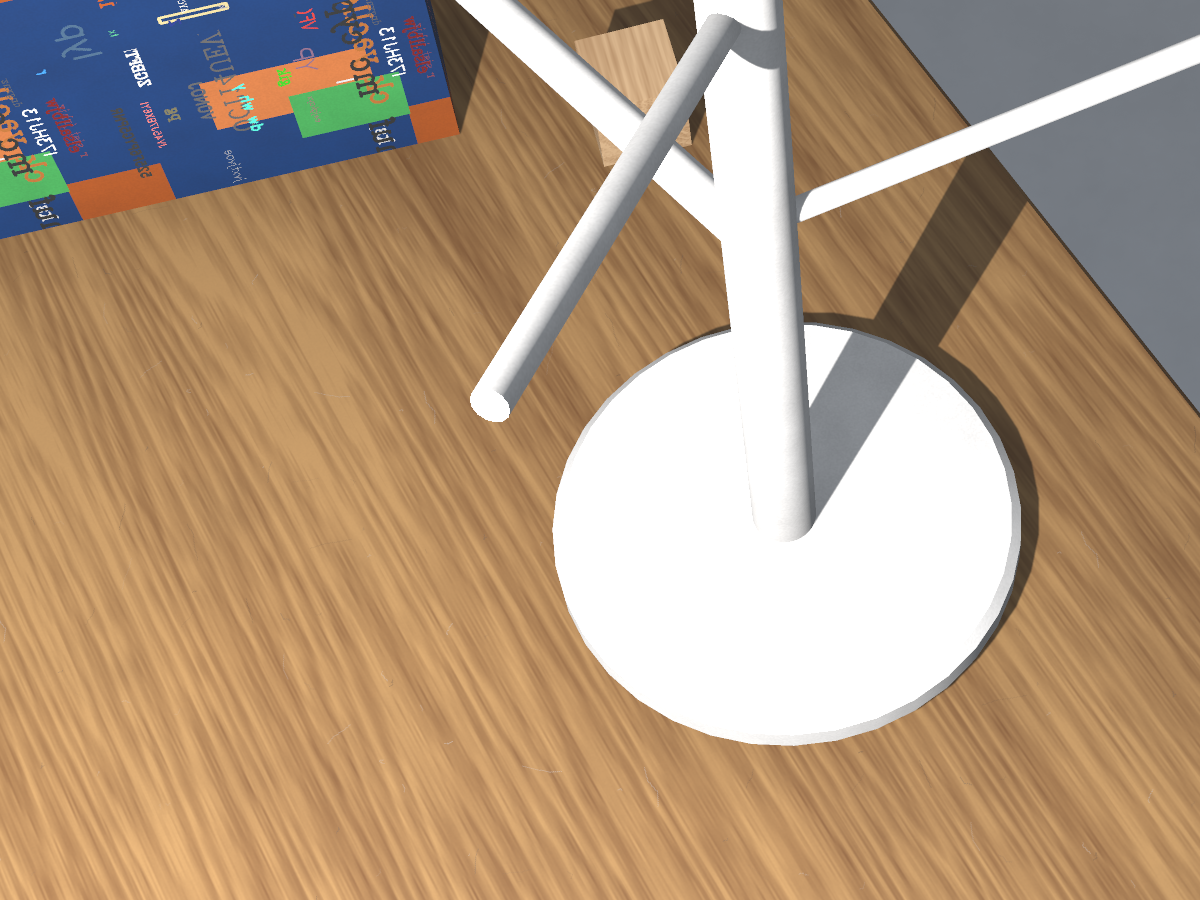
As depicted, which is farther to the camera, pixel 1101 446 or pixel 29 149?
pixel 29 149

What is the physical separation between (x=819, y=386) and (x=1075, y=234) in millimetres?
1103

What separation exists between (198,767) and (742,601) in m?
0.176

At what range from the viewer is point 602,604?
2.428ft

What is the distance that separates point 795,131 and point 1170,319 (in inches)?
39.53

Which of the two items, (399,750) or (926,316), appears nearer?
(399,750)

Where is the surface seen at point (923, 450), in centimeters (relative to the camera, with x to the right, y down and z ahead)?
(10.2, 0.0, 75.5)

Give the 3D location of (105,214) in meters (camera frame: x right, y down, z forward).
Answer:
(-0.176, -0.084, 0.852)

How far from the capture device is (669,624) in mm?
734

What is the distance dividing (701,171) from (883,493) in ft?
0.525

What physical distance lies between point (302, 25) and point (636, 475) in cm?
18.6

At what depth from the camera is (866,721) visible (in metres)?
0.715

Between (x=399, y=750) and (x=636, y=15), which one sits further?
(x=636, y=15)

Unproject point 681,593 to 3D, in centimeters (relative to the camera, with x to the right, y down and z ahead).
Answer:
(2.5, 4.4, 73.9)

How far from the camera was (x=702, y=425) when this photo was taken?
2.519 feet

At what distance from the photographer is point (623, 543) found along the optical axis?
2.460 ft

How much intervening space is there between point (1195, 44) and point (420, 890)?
1.088 feet

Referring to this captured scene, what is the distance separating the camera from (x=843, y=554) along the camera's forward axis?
74.0 cm

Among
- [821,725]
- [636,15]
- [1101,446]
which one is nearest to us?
[821,725]

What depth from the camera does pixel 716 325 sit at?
2.633 ft

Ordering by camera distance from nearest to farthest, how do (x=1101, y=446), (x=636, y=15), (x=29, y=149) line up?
(x=1101, y=446)
(x=29, y=149)
(x=636, y=15)

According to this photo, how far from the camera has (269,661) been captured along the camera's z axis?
75.8 cm

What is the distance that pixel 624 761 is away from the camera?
2.390 feet
